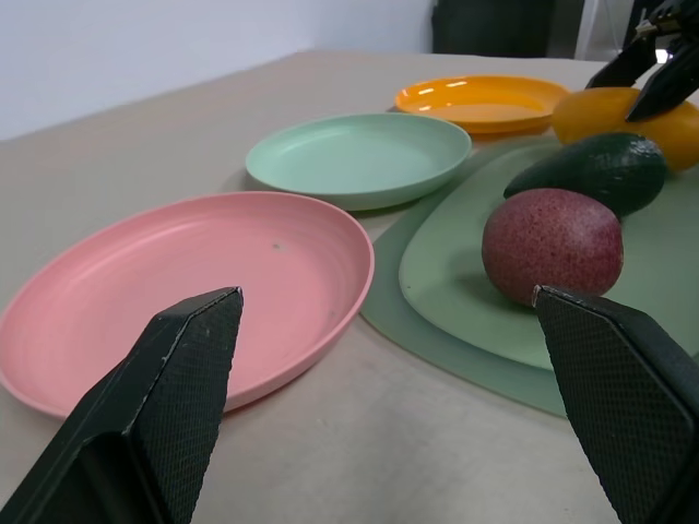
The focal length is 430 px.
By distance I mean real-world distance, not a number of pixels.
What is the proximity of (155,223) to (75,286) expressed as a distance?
0.225 ft

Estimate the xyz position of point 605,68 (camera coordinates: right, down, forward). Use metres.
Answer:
(0.217, -0.167, 0.360)

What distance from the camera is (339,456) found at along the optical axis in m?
0.159

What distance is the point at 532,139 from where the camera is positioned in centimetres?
39.6

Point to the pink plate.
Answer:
(185, 295)

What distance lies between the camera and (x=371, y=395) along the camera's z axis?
7.13 inches

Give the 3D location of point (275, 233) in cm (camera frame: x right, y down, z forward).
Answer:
(-5.0, -2.1, 28.8)

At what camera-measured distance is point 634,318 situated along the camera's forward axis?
0.073 m

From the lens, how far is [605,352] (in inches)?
2.91

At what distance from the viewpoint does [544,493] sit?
0.462 feet

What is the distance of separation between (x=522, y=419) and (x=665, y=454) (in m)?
0.111

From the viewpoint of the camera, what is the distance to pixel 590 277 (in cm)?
18.8

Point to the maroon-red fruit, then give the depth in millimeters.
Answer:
[551,246], 188 millimeters

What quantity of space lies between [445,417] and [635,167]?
0.186 metres

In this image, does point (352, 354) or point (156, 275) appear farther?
point (156, 275)

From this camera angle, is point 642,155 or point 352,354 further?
point 642,155

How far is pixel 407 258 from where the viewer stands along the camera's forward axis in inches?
9.97

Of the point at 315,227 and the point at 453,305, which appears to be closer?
the point at 453,305

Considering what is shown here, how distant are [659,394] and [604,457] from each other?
22 millimetres
